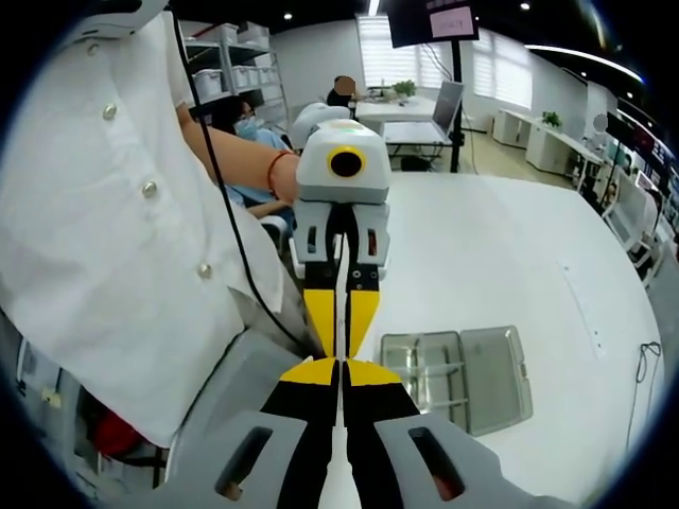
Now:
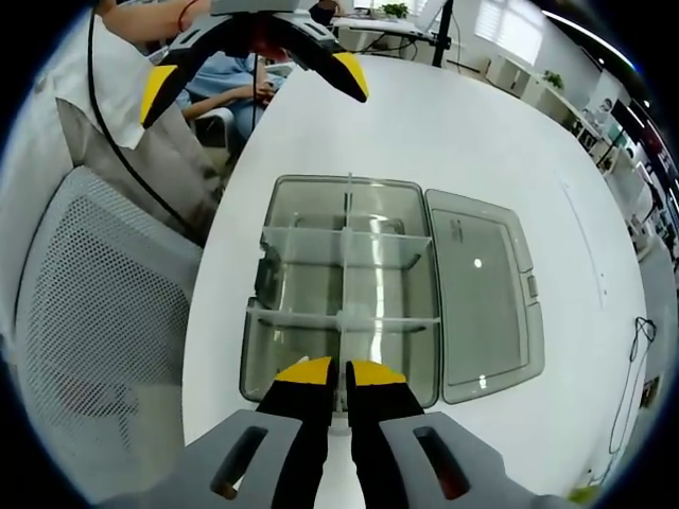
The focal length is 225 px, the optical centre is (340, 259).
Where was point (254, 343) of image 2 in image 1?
hidden
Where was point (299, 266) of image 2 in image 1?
hidden
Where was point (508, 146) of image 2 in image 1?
[518, 253]
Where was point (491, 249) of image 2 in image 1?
[499, 352]
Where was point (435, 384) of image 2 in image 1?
[467, 428]
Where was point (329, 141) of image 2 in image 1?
[396, 288]
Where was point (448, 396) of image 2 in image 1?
[474, 433]
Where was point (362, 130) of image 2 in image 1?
[416, 275]
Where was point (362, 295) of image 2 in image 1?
[428, 391]
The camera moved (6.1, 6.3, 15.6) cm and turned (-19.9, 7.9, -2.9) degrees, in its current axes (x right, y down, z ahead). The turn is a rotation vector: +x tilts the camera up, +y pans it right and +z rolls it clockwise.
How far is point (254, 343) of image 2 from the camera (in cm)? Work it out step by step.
In image 1: hidden, so can't triangulate
Depth ~ 12.4 cm
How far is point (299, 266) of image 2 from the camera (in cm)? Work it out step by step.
In image 1: hidden, so can't triangulate
Depth ~ 18.5 cm
